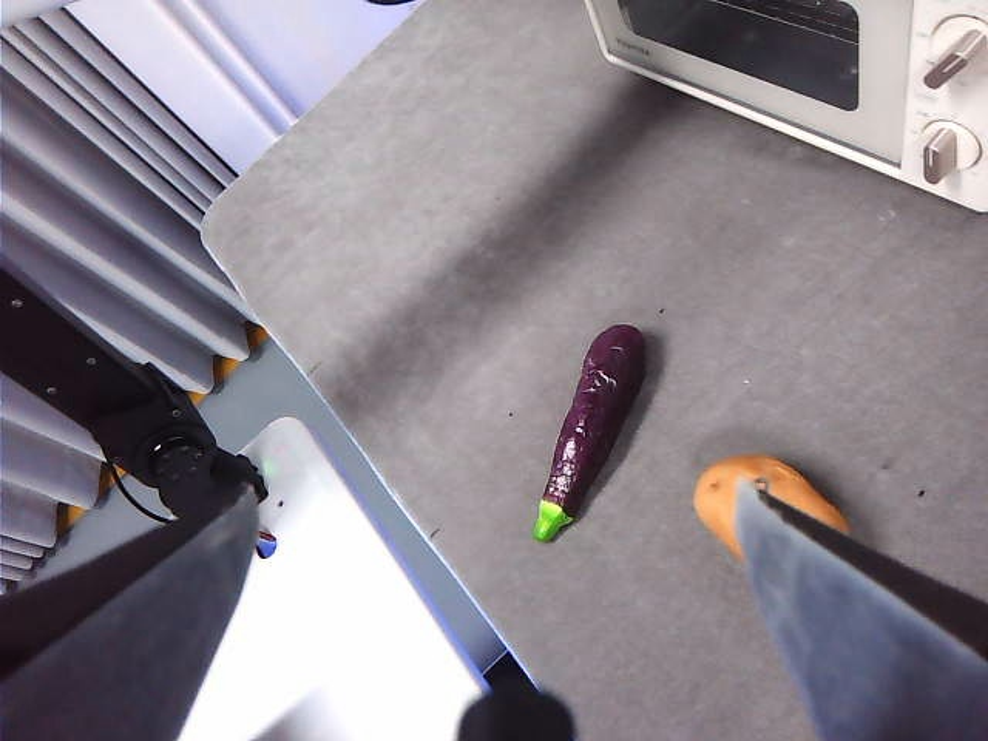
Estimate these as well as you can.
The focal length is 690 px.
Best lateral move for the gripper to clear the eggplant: left.
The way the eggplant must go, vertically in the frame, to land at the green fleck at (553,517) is down.
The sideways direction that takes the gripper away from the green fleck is left.
